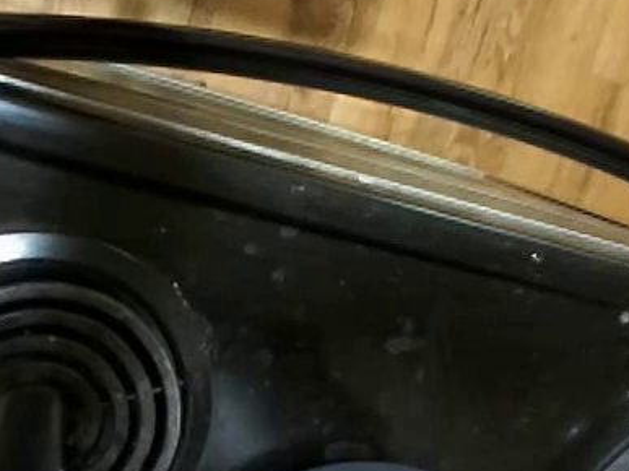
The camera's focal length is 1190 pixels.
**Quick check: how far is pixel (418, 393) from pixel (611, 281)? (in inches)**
4.8

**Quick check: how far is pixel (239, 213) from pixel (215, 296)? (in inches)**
1.7

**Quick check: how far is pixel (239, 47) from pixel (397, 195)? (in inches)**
4.5

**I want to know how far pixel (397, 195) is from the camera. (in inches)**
24.0

